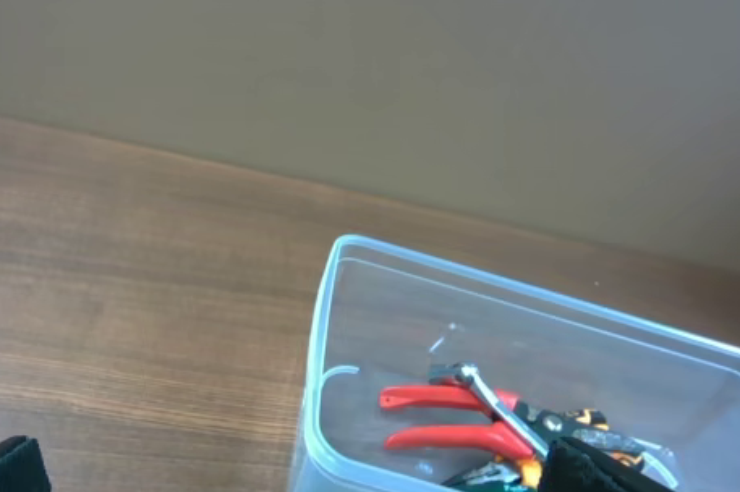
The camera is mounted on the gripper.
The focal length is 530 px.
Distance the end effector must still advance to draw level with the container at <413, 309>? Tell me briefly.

About 25.7 cm along the axis.

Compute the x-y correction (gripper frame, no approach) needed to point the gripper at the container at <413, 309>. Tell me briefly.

You'd move 8.4 cm to the right and 11.4 cm down.

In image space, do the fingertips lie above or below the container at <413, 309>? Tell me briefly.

The fingertips appear below the container at <413, 309> in the image.

